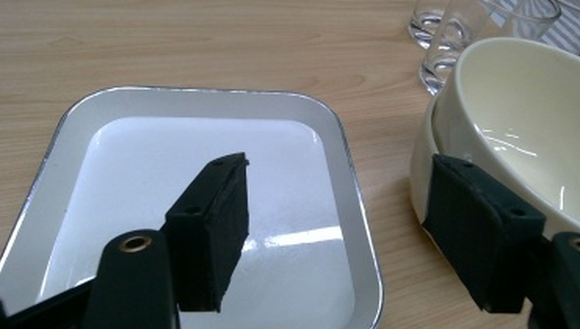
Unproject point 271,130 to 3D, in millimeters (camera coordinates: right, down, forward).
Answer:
(-11, -22, 220)

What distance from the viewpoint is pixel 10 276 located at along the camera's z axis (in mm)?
138

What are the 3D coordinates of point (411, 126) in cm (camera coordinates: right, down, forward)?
(9.2, -2.9, 25.4)

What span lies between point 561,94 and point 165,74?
9.93 inches

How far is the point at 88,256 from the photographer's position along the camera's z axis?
0.526 feet

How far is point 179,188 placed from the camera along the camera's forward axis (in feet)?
0.615

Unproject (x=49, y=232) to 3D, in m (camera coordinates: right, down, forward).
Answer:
(-0.110, 0.031, 0.160)

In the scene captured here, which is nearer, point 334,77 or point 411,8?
point 334,77

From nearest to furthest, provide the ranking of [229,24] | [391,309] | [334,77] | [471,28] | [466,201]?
1. [466,201]
2. [391,309]
3. [471,28]
4. [334,77]
5. [229,24]

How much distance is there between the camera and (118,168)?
0.622 feet

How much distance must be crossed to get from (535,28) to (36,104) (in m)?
0.322

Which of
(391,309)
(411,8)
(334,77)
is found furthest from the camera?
(411,8)

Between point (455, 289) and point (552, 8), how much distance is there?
21.2 centimetres

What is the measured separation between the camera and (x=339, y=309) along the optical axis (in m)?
0.160

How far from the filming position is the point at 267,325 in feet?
0.501

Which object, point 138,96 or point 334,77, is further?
point 334,77

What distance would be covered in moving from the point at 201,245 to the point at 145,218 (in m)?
0.117

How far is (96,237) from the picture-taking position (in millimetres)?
166

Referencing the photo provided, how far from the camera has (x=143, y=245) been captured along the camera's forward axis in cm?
6.8

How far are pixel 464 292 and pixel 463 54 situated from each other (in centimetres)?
12.4

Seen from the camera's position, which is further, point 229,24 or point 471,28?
point 229,24

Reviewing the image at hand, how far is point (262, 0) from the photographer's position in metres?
0.334

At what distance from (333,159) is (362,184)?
0.027m
